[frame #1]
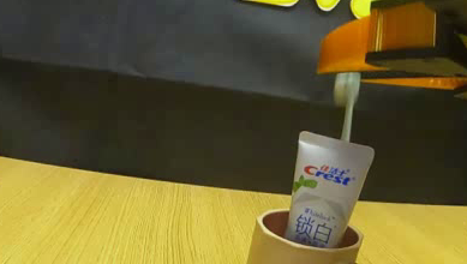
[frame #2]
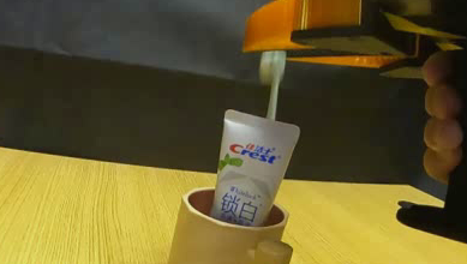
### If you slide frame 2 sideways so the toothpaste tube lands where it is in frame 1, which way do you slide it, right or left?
right

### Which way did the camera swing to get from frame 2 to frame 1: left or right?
left

